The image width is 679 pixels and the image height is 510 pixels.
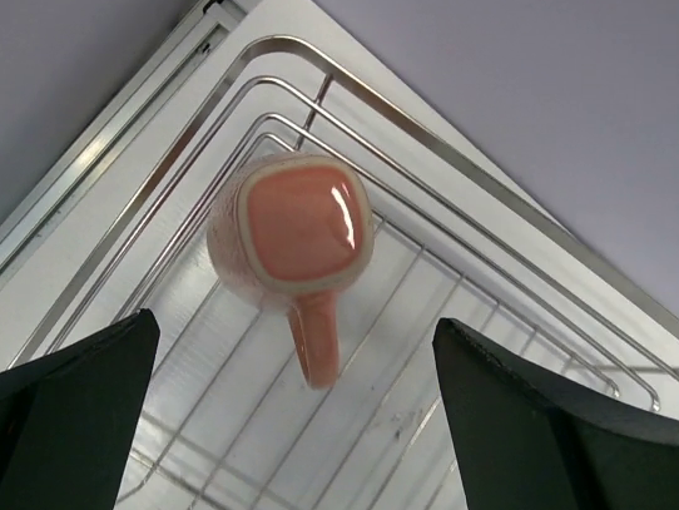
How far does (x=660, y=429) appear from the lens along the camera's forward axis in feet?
0.232

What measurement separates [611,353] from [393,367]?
0.522ft

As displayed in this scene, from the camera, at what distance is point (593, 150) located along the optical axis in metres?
0.271

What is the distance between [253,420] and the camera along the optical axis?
0.300 m

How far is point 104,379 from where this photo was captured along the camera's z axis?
11.1 cm

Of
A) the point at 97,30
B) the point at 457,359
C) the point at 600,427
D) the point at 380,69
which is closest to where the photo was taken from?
the point at 600,427

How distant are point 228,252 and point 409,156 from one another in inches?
6.75

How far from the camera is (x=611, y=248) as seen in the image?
1.094 ft

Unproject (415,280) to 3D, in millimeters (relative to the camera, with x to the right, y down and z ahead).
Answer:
(49, 17, 324)

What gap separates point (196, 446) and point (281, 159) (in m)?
0.198

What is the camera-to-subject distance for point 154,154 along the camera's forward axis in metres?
0.298

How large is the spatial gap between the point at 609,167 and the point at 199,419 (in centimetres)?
27.6

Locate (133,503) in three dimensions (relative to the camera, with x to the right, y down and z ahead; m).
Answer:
(-0.124, 0.150, 0.284)

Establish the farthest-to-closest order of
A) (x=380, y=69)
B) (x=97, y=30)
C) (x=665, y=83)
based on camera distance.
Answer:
(x=380, y=69)
(x=97, y=30)
(x=665, y=83)

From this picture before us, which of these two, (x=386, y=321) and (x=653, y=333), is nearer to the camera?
(x=386, y=321)

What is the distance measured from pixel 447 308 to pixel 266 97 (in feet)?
0.592

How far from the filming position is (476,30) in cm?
25.6

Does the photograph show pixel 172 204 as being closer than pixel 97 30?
No

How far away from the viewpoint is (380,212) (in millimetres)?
320

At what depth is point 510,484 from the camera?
3.67 inches

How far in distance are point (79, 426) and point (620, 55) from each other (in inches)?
9.39

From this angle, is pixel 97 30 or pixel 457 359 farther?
pixel 97 30

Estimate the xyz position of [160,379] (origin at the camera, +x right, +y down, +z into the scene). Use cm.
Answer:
(-10.9, 7.6, 29.1)
